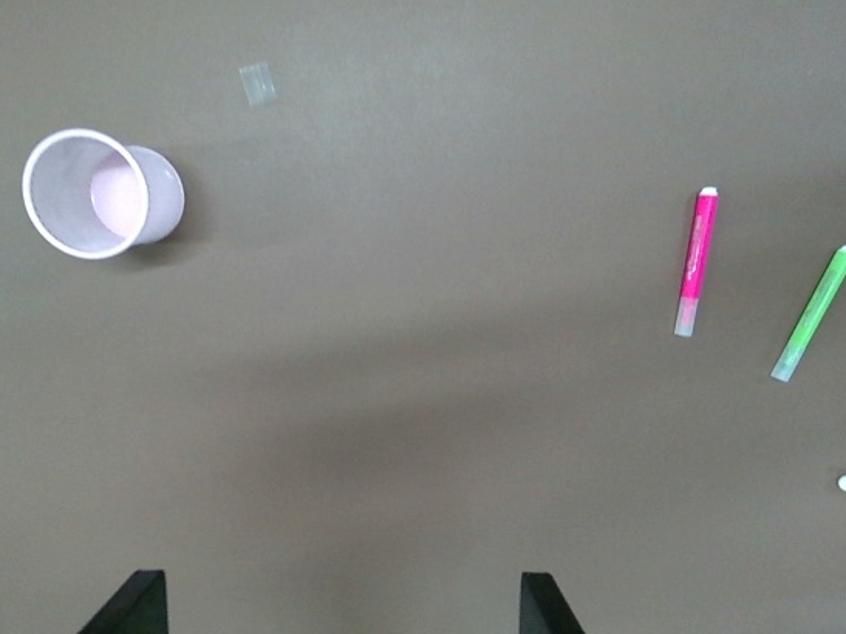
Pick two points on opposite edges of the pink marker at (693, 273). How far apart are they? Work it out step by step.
True span ≈ 13.5 cm
Opposite edges: (683, 337), (709, 187)
Apparent span = √((709 - 683)² + (337 - 187)²) = 152 px
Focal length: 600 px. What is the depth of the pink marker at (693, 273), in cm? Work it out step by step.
Depth = focal length × true span / apparent span = 600 × 13.5 / 152 = 53.3 cm
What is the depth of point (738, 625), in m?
0.641
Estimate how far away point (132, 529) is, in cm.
60.3
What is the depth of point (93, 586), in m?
0.619
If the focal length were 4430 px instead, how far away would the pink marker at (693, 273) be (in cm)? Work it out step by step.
Depth = focal length × true span / apparent span = 4430 × 13.5 / 152 = 393.5 cm
